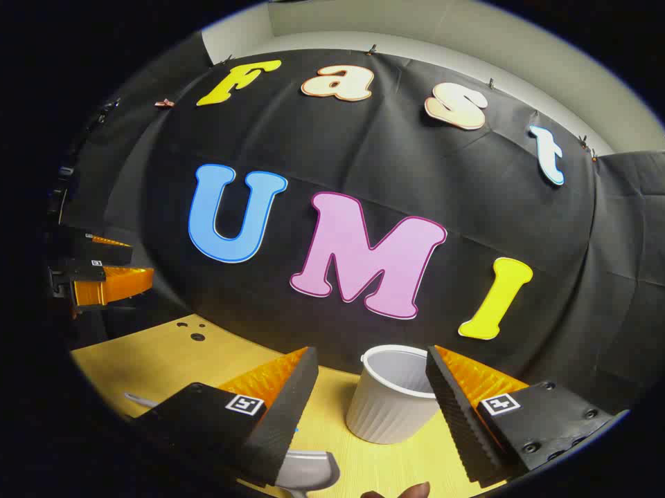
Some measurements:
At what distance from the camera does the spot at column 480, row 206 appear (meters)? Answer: 0.391
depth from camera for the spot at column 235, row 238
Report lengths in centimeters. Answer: 49.1
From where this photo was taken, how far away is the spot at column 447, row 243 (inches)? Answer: 16.3
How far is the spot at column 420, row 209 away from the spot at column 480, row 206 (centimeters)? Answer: 13.9
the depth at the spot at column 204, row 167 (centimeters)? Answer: 47.3
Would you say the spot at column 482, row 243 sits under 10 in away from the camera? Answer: no
